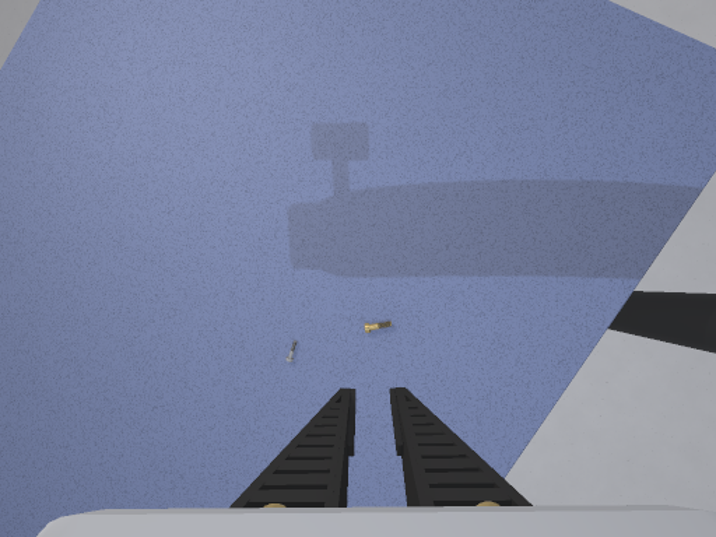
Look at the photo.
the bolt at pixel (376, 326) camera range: 40.7cm
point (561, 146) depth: 39.5cm
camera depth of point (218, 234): 45.5cm
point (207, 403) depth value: 44.6cm
